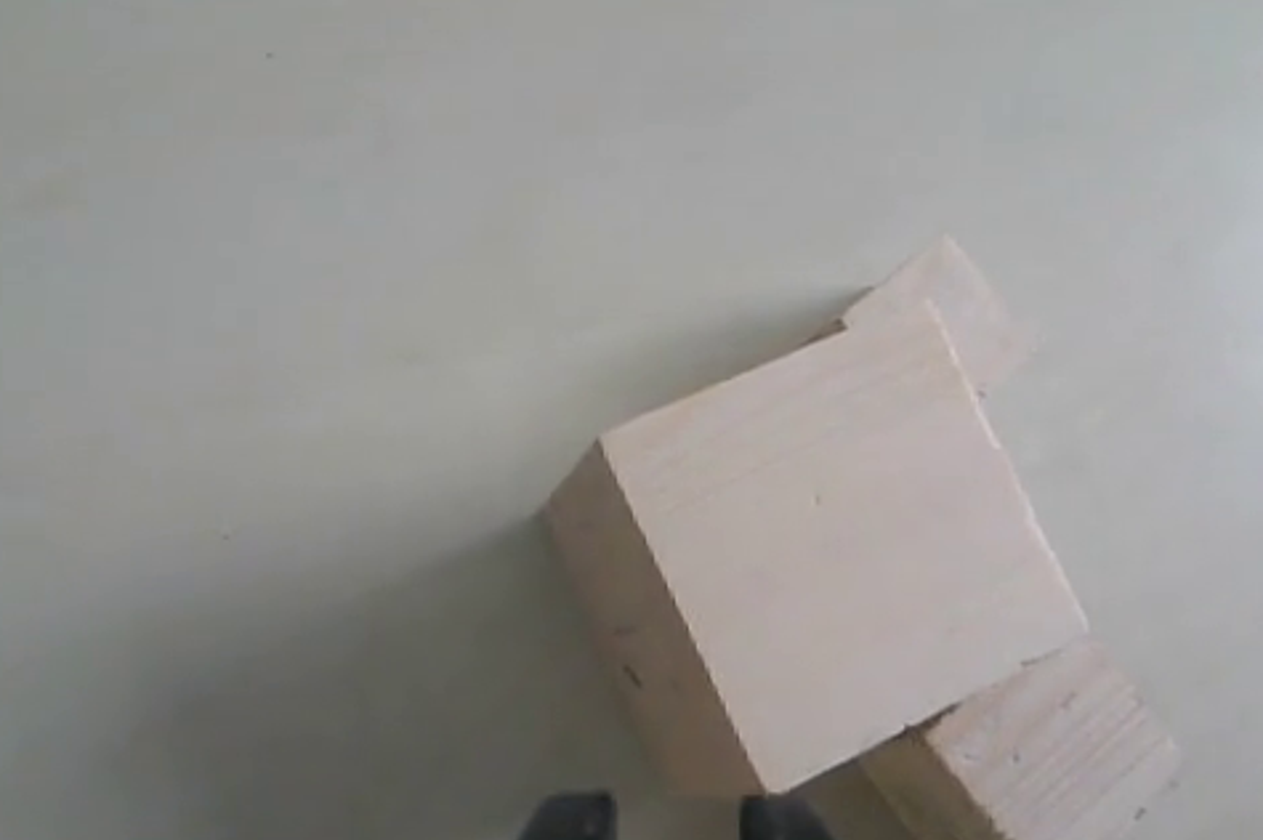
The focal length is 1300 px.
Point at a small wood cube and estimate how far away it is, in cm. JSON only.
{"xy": [809, 562], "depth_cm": 25.8}
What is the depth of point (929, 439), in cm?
26.8
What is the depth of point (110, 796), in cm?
29.0
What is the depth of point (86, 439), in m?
0.30
